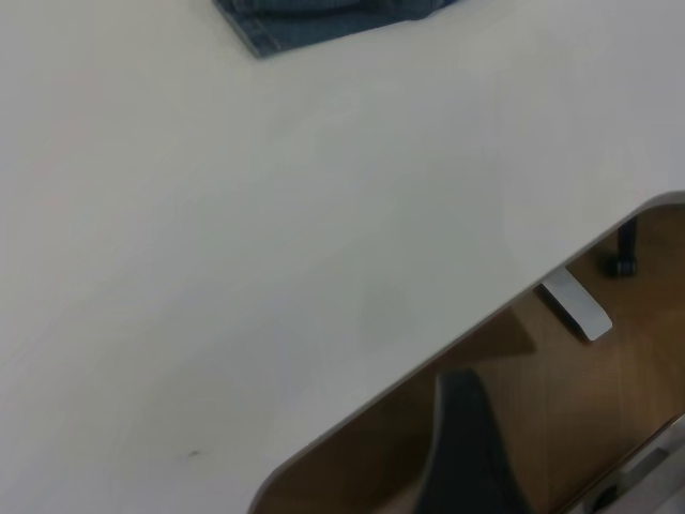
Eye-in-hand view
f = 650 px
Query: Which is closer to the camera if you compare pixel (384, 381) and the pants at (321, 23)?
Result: pixel (384, 381)
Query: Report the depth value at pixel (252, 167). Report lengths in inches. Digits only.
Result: 16.9
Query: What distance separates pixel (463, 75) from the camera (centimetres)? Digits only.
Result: 49.2
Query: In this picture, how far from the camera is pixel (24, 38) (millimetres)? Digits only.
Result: 462
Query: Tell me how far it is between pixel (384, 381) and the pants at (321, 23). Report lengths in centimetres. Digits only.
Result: 27.1
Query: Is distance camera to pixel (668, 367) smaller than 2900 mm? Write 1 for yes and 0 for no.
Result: 1
